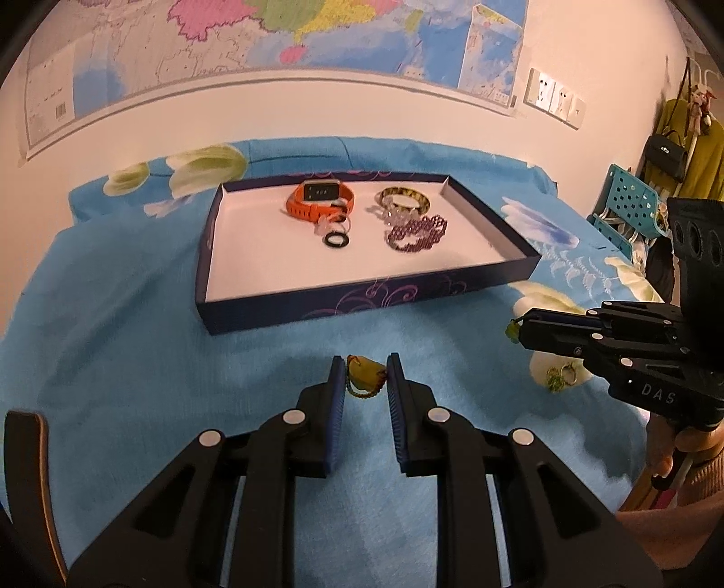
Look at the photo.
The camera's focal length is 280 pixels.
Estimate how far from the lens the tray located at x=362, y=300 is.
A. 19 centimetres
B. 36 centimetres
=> A.
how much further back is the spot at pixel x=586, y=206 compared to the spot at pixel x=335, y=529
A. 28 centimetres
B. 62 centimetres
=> B.
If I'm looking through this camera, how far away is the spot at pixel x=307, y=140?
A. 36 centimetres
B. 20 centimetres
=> A.
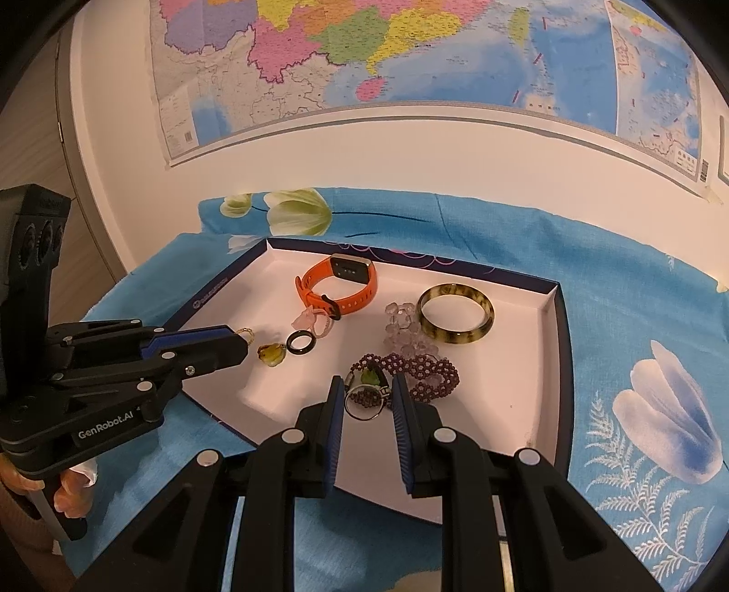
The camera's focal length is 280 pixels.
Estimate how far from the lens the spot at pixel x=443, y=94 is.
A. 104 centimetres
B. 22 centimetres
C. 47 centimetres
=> B.
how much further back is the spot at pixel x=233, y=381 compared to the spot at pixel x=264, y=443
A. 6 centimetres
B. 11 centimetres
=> B.
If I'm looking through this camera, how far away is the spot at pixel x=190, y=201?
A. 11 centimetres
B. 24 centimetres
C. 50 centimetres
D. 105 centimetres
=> C.
